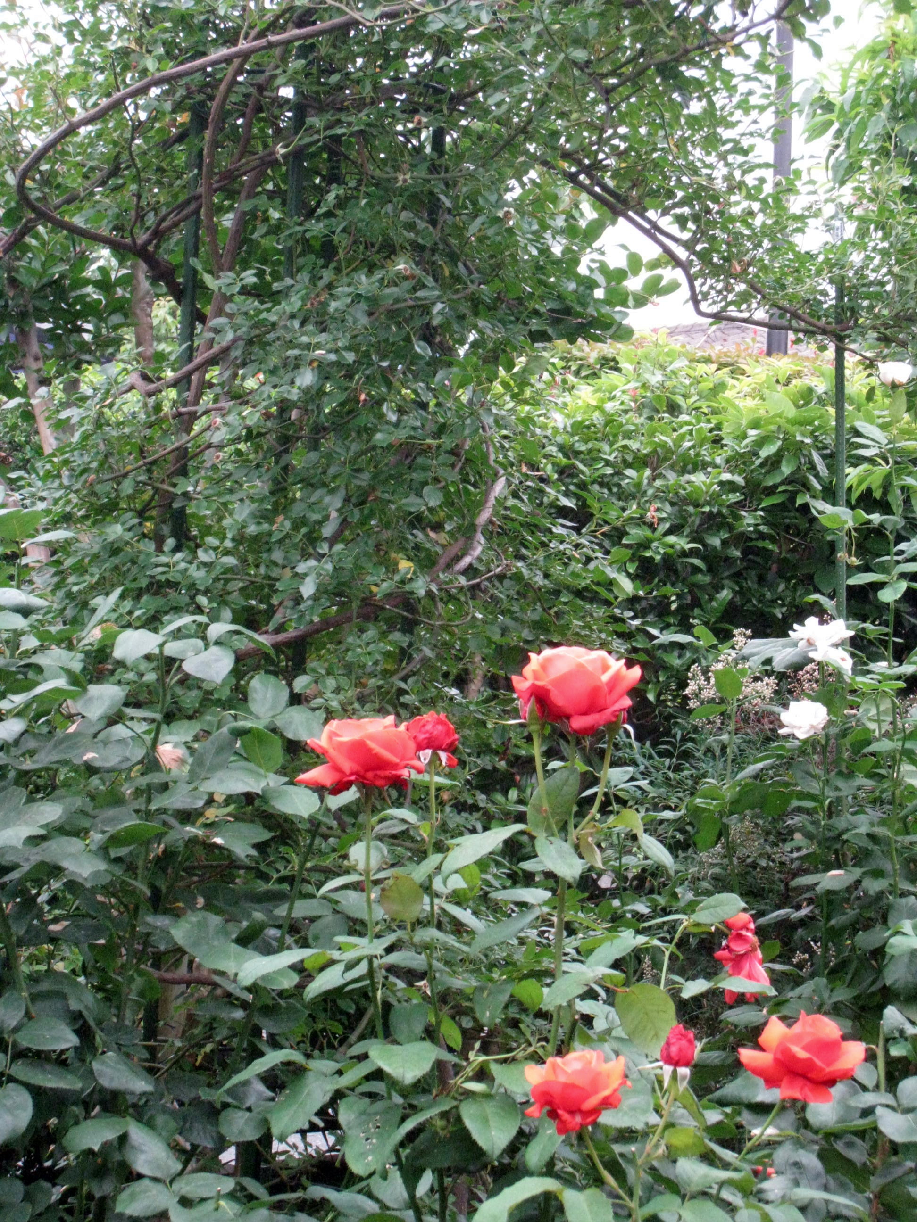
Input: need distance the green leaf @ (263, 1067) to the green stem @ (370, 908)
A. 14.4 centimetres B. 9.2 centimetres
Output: A
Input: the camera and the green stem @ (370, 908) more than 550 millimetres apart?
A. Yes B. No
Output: A
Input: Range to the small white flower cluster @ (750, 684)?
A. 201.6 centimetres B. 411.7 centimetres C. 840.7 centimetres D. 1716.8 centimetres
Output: A
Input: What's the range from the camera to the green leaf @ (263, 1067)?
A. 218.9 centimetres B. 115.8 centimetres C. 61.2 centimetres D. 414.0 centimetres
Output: B
